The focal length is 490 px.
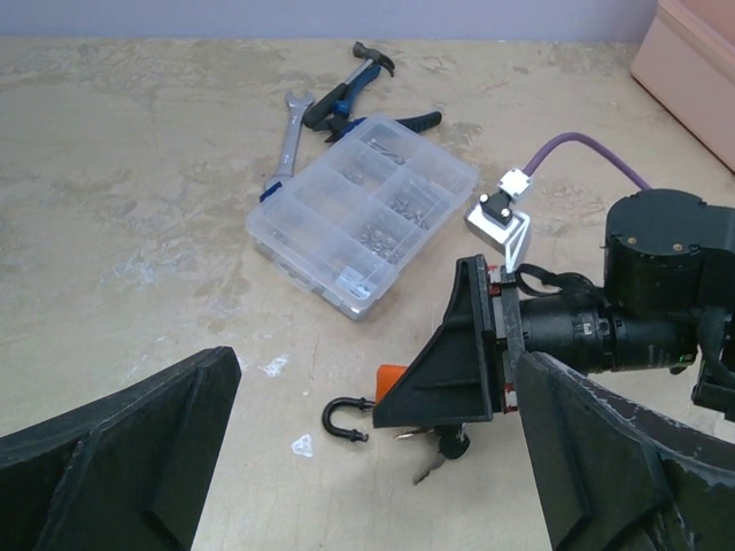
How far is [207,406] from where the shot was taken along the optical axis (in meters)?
0.127

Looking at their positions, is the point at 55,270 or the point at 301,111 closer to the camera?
the point at 55,270

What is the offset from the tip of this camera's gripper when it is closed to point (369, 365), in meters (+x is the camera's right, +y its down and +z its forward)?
(0.000, 0.051, 0.272)

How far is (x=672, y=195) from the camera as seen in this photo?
262 mm

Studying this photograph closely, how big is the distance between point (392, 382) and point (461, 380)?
72 millimetres

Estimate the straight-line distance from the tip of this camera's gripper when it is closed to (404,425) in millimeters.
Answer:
181

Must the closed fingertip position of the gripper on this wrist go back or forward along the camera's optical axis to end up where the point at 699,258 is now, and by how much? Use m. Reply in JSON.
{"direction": "forward", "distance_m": 0.084}

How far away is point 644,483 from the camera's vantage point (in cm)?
7.0

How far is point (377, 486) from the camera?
0.369 meters

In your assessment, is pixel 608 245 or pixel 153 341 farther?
pixel 153 341

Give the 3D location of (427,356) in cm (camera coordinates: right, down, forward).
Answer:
(3.9, 5.2, 31.4)

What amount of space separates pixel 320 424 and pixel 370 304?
0.103 meters

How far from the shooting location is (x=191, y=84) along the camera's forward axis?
58.5 centimetres

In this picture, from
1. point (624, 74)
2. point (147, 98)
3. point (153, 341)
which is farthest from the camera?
point (624, 74)

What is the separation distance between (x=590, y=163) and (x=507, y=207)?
315mm

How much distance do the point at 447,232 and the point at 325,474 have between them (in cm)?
26.3

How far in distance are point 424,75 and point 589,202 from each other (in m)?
0.271

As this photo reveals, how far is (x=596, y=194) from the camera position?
1.838 feet

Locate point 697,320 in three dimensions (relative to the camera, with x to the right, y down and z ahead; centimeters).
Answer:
(18.0, 2.5, 25.6)

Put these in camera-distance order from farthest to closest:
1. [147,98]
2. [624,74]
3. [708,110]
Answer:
[624,74] → [708,110] → [147,98]

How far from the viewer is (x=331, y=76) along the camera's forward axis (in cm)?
62.1

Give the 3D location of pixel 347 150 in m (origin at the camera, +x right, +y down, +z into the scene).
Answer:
(-0.019, -0.124, 0.494)

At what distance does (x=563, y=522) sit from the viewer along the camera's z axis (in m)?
0.104

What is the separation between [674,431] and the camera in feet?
0.269

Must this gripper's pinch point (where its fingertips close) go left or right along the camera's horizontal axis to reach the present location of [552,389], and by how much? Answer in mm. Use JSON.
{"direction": "right", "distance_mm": 41}

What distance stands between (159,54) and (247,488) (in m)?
0.512

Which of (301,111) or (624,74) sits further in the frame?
(624,74)
